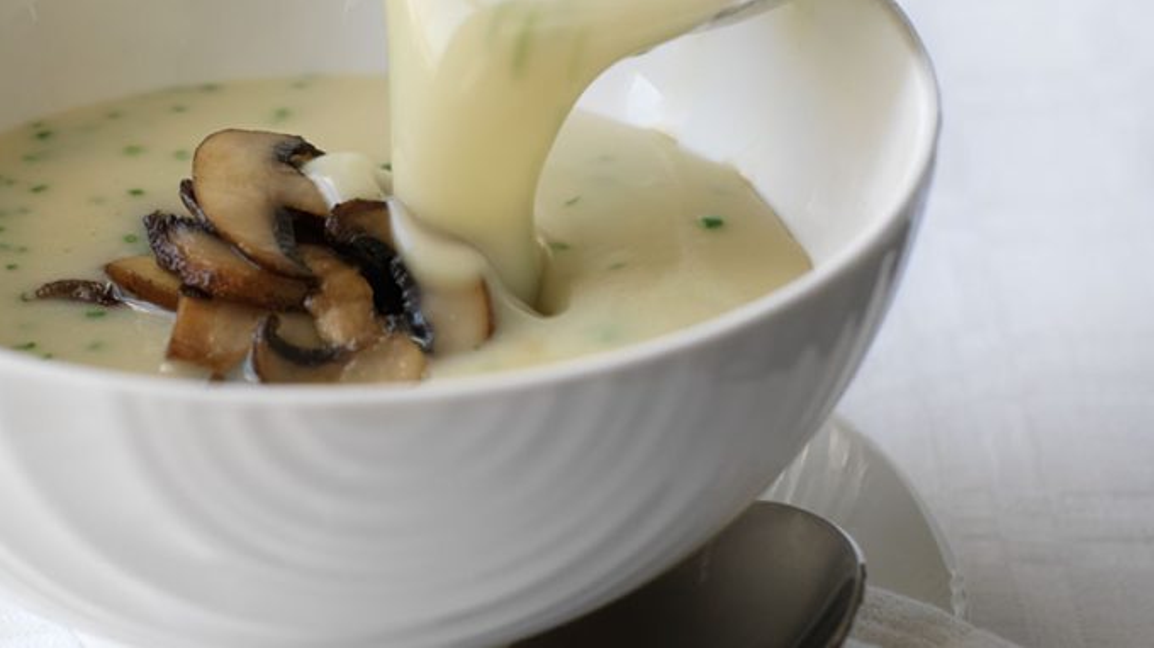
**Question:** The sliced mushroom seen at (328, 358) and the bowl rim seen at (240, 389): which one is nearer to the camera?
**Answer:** bowl rim

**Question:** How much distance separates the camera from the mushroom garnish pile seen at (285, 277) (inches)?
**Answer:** 17.1

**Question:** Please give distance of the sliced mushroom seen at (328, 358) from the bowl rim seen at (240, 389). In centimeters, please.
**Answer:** 5.9

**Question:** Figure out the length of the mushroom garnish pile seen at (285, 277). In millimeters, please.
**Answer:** 58

